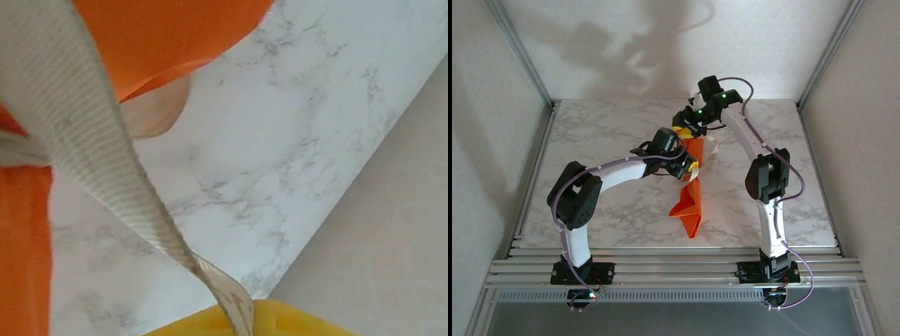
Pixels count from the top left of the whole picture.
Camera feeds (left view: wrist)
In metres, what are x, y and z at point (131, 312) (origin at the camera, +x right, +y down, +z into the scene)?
(-0.063, 0.099, 0.318)

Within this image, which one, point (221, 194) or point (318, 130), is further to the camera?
point (318, 130)

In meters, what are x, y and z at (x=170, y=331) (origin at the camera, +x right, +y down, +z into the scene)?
(-0.009, 0.027, 0.077)

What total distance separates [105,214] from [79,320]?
82 millimetres

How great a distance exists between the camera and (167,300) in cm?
35.4

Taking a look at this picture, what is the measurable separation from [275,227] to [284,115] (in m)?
0.160

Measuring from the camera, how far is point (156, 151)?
8.92 inches

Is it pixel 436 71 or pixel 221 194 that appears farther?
pixel 436 71

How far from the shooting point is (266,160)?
33.1cm

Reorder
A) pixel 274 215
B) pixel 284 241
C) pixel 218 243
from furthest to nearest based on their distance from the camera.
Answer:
pixel 284 241
pixel 274 215
pixel 218 243

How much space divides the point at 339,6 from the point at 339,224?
0.384 metres

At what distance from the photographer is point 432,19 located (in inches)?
16.29

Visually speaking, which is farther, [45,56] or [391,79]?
[391,79]

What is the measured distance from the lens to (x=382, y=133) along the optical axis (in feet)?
1.719

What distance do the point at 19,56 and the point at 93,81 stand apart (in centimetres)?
1.6

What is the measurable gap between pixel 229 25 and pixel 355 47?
243 millimetres

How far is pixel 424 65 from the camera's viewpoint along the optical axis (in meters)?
0.490

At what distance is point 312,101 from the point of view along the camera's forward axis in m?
0.328

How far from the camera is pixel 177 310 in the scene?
0.382 m

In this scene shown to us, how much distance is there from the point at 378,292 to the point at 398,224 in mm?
90

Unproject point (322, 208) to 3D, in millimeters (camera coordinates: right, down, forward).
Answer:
(114, 47, 533)

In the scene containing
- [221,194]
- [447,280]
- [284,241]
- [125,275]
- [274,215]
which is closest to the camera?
[125,275]

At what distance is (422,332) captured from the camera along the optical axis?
551mm
